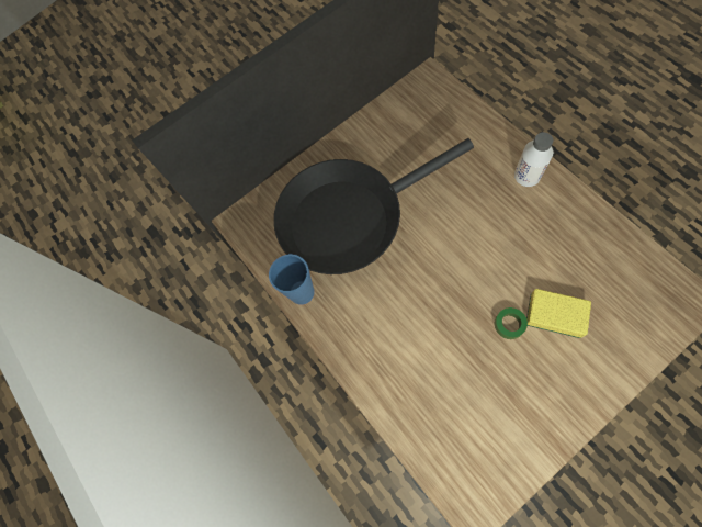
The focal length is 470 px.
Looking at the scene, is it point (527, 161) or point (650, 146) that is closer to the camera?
point (527, 161)

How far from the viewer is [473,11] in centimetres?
195.6

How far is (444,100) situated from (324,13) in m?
0.345

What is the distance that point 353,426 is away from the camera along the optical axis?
1.442m

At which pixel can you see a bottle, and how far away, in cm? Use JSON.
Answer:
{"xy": [534, 160], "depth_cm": 83.9}

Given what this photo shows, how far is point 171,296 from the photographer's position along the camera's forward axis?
65.08 inches

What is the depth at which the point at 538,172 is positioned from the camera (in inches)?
34.23

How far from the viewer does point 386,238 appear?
2.912 ft

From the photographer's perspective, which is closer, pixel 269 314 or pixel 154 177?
pixel 269 314

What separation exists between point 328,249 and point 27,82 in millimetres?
1958

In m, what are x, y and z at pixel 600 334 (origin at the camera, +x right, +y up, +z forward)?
(0.425, -0.121, 0.808)

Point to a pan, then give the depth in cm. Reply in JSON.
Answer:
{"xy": [344, 212], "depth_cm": 93.4}

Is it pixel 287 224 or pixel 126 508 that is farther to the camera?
pixel 287 224

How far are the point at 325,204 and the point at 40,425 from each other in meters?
0.602

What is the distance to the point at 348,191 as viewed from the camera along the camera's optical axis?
37.37 inches

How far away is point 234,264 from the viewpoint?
1.672 metres

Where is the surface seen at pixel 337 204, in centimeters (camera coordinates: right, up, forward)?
(-2.7, 11.7, 94.1)

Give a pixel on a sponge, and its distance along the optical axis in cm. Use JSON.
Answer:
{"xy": [558, 313], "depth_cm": 79.6}

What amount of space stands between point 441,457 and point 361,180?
525 millimetres

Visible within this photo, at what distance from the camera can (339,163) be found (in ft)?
3.059
